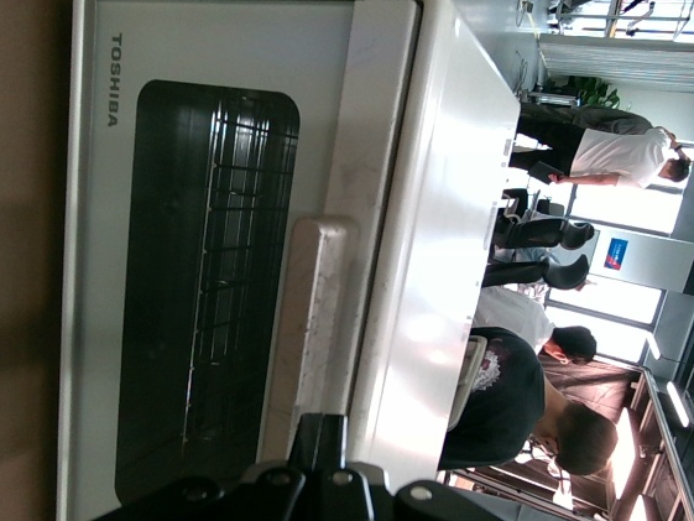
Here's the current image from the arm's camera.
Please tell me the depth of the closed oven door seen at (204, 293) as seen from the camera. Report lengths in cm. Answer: 23.5 centimetres
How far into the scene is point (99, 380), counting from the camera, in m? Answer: 0.254 metres
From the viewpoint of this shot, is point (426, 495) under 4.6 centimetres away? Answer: nope
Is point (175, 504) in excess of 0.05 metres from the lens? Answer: yep
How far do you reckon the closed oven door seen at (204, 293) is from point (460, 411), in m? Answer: 1.281 metres
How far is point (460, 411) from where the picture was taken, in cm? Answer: 137.5 centimetres
